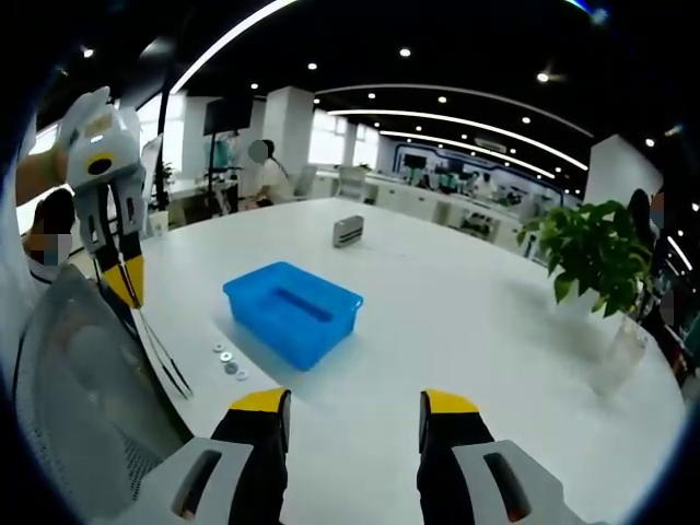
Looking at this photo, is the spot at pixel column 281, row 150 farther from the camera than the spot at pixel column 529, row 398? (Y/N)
Y
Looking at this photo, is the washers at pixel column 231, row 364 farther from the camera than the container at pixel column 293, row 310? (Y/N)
N
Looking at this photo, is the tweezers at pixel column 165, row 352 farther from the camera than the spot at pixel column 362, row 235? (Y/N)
N
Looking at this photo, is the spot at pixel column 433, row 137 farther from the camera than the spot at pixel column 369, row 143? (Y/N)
N
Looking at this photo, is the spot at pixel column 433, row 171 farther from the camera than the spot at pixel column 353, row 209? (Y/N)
Y
